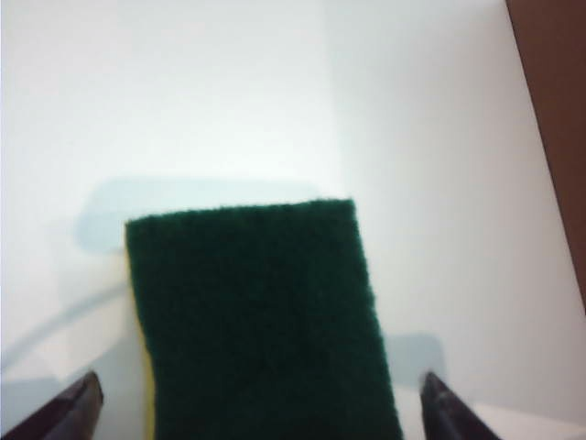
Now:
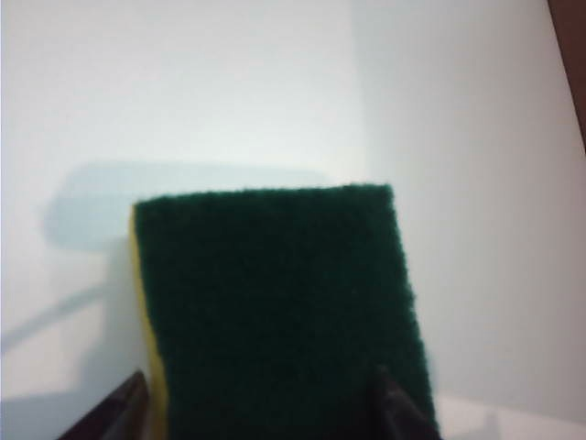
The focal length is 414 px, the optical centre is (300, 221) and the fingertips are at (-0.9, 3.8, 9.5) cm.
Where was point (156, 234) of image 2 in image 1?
[143, 248]
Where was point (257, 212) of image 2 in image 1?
[234, 226]
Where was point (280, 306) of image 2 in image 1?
[255, 306]
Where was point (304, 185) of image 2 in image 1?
[274, 201]
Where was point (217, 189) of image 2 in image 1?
[196, 208]
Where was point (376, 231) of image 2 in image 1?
[340, 240]
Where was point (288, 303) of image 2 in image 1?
[261, 303]
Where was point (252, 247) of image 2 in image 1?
[231, 256]
